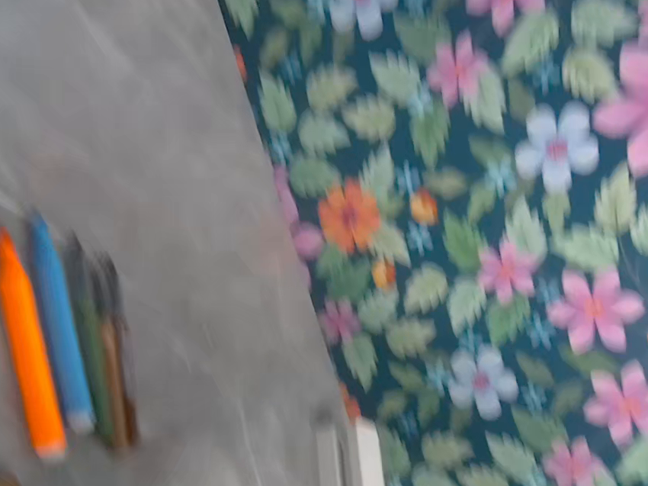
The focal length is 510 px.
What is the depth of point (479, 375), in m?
0.71
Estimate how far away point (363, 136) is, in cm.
69.1
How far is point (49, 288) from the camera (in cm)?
30.4
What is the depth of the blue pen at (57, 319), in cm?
28.8
